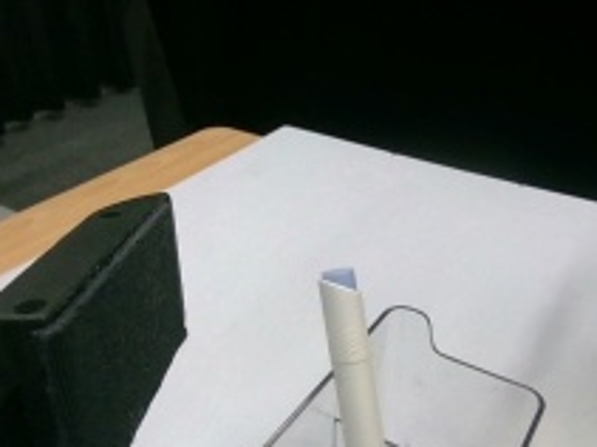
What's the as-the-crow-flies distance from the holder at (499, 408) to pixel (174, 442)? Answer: 16.4 cm.
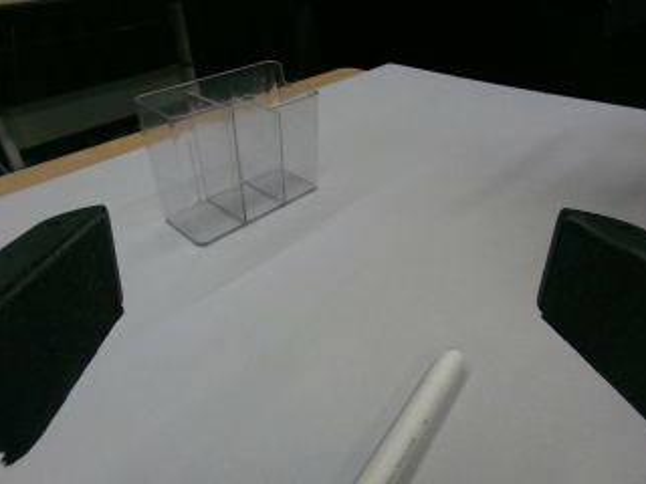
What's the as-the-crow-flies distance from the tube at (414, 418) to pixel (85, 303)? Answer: 16.5 cm.
